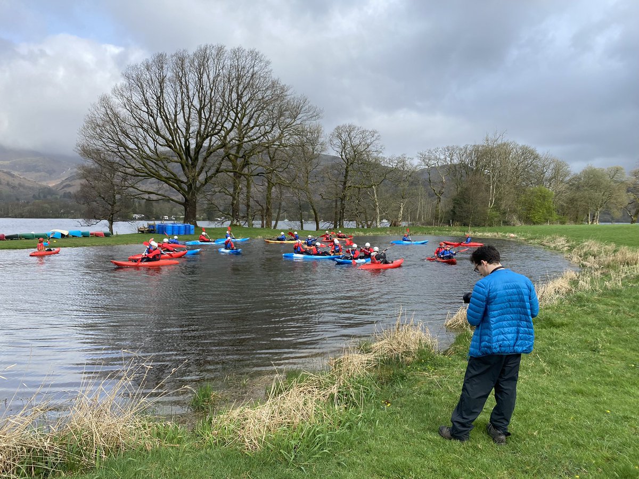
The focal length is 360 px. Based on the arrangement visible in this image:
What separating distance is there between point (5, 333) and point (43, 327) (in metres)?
0.82

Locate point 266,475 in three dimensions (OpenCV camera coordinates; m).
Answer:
(-0.55, 2.44, 3.70)

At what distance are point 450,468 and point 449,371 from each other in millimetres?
3073

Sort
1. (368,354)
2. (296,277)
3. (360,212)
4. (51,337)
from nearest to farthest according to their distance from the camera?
(368,354), (51,337), (296,277), (360,212)

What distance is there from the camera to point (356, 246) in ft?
84.8

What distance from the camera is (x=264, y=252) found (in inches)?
1129

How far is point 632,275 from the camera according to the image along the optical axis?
13.4m

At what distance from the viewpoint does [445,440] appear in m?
4.23

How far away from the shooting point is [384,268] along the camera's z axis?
22375 mm

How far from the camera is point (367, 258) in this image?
81.7 feet

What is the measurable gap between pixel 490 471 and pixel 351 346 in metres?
5.18

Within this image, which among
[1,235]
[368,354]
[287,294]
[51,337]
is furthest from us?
[1,235]

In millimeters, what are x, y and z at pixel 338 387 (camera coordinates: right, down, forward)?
(325, 2539, 6137)

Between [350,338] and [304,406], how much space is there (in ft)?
14.7

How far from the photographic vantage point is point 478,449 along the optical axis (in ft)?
13.3

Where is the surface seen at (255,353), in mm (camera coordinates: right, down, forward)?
(-1520, 2694, 8461)

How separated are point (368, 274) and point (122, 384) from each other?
15400 millimetres

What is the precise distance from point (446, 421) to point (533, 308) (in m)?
1.89

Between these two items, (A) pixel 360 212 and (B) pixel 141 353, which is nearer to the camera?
(B) pixel 141 353

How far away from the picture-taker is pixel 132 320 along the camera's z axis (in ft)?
36.1

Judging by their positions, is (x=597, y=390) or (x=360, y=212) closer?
(x=597, y=390)

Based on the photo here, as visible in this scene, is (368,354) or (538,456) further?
(368,354)

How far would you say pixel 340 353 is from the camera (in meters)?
8.44
